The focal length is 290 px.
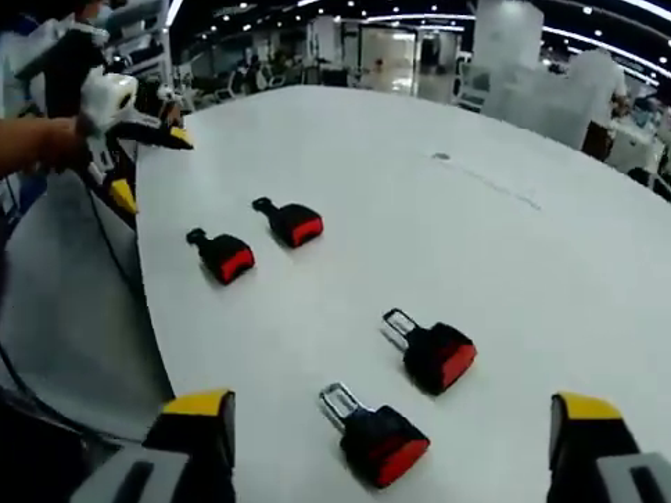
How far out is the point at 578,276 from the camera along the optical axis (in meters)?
0.288

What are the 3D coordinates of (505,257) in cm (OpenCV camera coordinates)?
(20.6, 0.5, 31.5)

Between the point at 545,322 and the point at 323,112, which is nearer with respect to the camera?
the point at 545,322

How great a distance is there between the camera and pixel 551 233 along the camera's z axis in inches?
13.99

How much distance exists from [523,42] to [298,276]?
3.116 m

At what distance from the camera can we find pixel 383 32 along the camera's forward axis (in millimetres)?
3429

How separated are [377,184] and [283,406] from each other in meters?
0.339

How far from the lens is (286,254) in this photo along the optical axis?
0.323 metres

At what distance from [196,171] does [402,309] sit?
46.0 centimetres

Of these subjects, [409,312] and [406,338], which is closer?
[406,338]

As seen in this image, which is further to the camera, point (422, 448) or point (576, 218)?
point (576, 218)

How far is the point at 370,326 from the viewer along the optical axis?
0.252 m

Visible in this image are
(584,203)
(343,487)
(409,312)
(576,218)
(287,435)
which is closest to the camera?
(343,487)

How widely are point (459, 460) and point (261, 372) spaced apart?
0.554 ft

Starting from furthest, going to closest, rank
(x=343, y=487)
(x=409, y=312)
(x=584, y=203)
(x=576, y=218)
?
(x=584, y=203) → (x=576, y=218) → (x=409, y=312) → (x=343, y=487)

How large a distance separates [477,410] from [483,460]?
0.140 ft

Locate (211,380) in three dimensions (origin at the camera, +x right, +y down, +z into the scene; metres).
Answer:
(-0.107, 0.104, 0.213)

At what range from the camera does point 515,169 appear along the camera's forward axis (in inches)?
20.40

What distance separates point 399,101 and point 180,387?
1002 mm

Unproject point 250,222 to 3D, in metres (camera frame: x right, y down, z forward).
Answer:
(-0.112, -0.038, 0.371)

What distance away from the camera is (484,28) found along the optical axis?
2041mm

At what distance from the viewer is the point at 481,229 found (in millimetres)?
357

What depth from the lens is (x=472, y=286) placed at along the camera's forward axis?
0.928 feet
